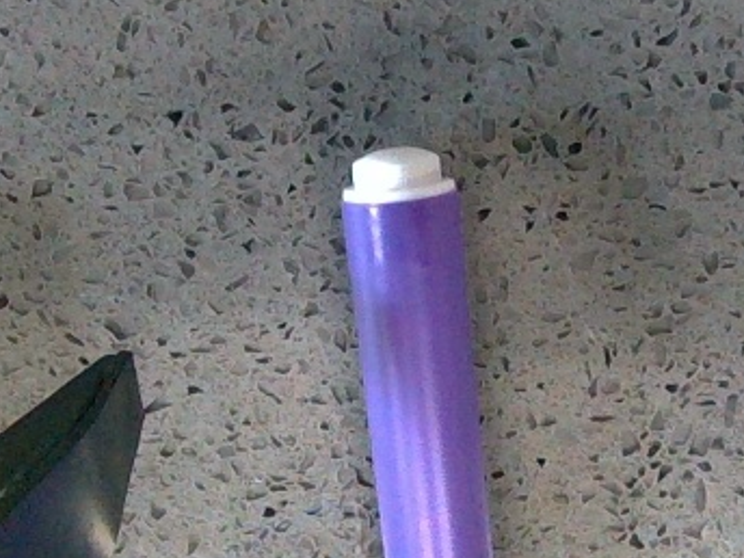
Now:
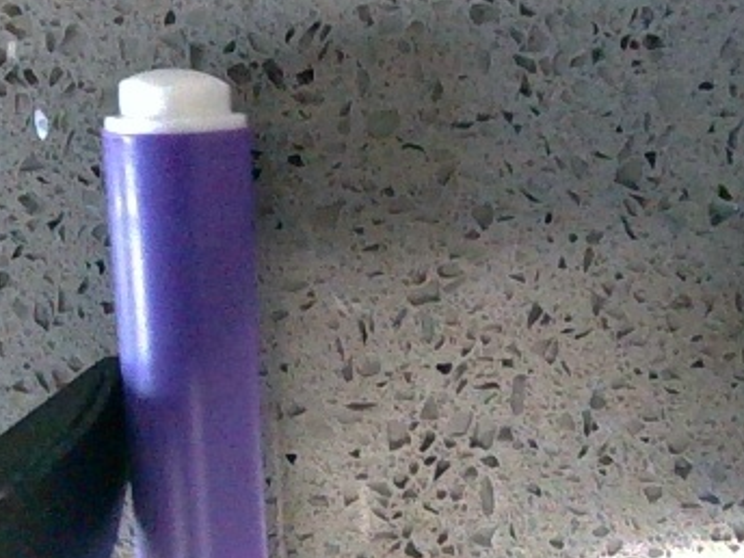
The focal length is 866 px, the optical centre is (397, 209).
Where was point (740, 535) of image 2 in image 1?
out of view
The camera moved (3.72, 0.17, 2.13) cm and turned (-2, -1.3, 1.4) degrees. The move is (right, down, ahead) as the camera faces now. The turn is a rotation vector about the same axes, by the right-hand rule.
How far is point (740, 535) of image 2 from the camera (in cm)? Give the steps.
Match in image 1: out of view, so can't triangulate
Estimated depth: about 10.5 cm
